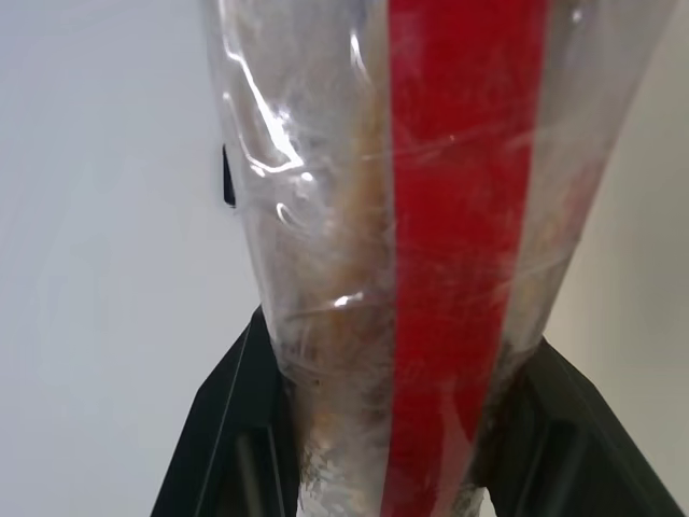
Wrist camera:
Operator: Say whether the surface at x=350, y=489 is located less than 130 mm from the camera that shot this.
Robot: Yes
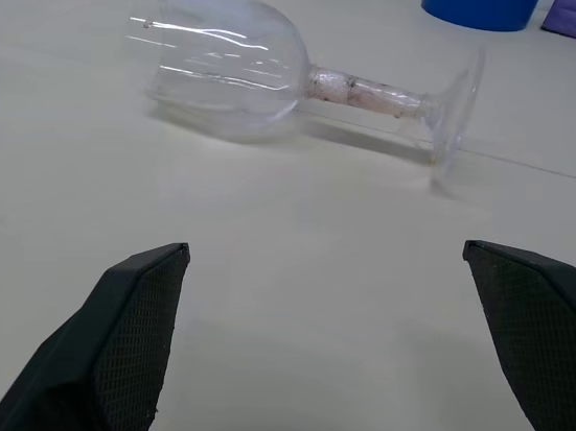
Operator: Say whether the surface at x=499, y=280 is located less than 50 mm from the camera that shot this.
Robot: No
